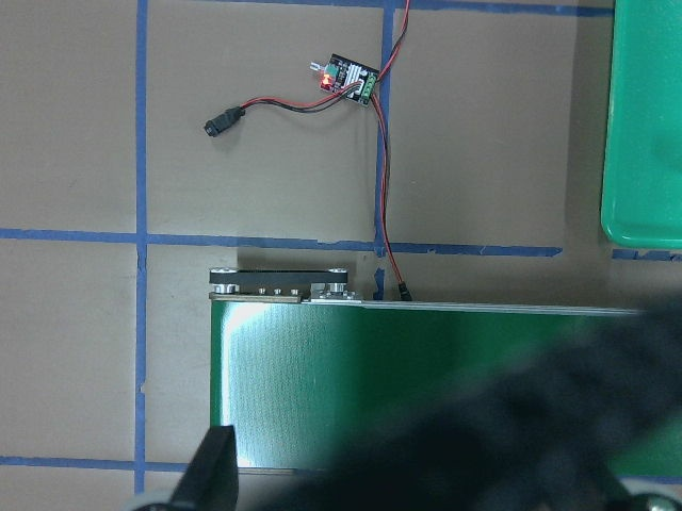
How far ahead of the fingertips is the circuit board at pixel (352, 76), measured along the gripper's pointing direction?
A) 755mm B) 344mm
B) 344mm
